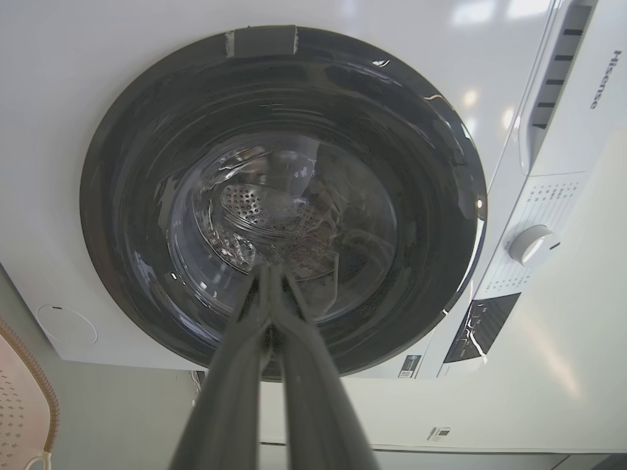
What's the extra depth of the point at (171,356) beyond the point at (40,246)? Answer in a sentence. The distance from the camera to the point at (171,356) minus the distance to the point at (40,246) comes out to 149 millimetres.
